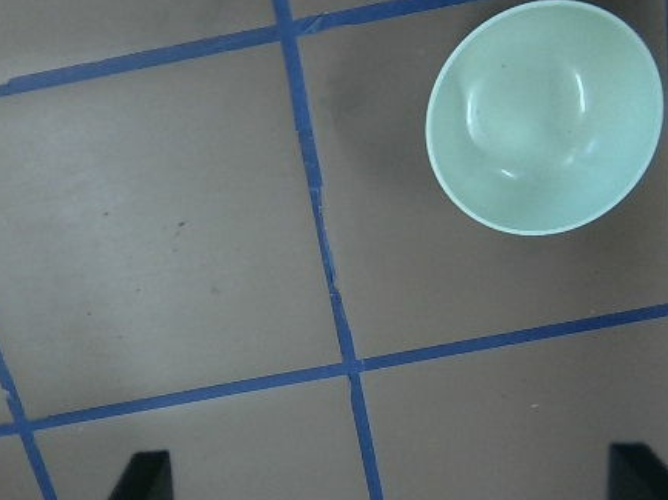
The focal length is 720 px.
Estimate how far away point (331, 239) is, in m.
0.488
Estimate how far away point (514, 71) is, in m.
0.448
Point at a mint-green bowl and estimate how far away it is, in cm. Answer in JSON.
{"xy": [545, 116], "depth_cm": 45.5}
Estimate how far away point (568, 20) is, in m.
0.408
